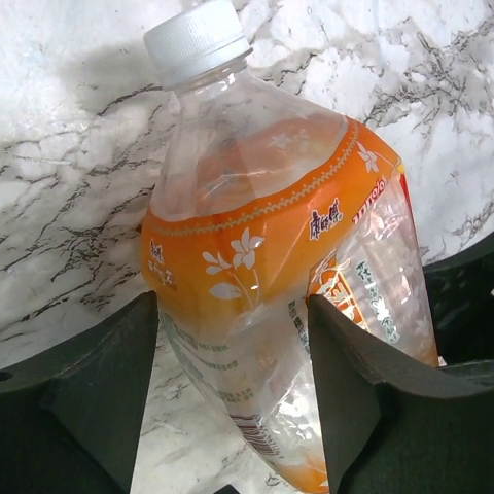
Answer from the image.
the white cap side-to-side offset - 0.7 cm left
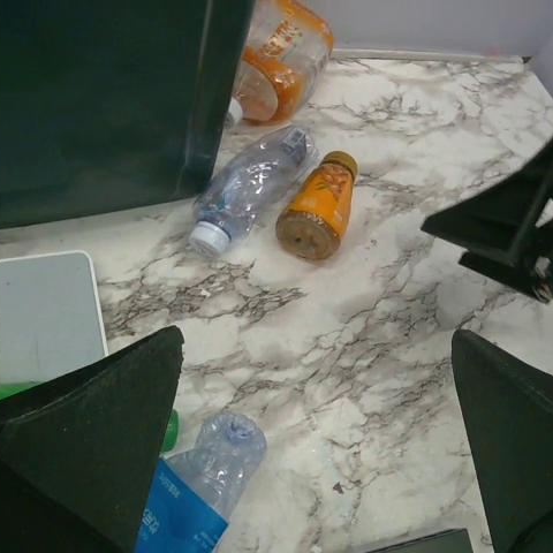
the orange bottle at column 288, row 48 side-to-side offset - 4.5 cm left
